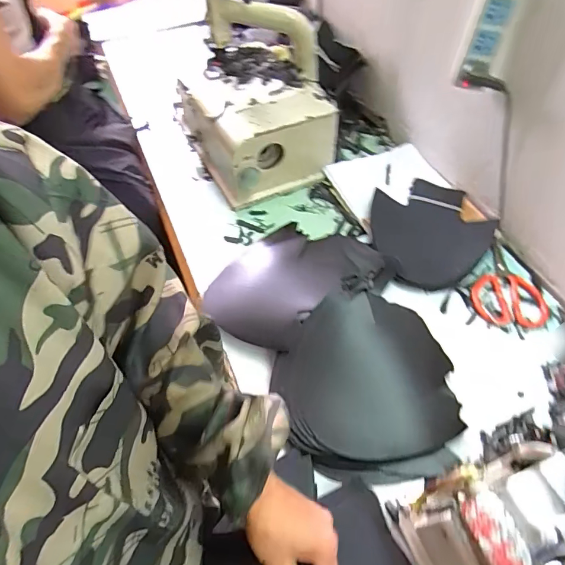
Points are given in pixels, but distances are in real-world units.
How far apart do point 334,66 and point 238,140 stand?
36.4 cm

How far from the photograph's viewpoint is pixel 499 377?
588 millimetres

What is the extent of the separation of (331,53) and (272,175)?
0.342m

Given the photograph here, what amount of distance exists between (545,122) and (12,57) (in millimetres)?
869

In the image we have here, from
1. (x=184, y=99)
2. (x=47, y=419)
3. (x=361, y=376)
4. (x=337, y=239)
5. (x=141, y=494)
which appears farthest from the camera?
(x=184, y=99)

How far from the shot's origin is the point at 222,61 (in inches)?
32.80

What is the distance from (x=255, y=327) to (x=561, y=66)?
22.88 inches

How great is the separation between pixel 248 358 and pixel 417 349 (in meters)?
0.247

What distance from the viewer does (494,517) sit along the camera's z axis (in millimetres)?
368

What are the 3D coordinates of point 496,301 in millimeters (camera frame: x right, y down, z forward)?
(347, 30, 664)

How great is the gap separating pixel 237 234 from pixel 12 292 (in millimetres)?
556

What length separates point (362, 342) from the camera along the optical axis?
0.586m

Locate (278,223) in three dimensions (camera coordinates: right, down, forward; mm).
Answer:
(-7, -111, 776)

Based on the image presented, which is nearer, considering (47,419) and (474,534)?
(47,419)

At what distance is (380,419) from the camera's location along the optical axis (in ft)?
1.753

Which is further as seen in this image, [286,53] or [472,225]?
[286,53]

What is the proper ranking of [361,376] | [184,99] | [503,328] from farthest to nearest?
[184,99] > [503,328] > [361,376]

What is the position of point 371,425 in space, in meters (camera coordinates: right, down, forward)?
(0.114, 0.185, 0.529)

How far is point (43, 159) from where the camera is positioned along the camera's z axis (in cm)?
27.0

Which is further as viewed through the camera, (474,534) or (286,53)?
(286,53)

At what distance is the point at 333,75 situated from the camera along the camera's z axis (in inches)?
36.78

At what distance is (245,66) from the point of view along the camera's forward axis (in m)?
0.832

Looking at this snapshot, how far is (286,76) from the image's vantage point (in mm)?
824
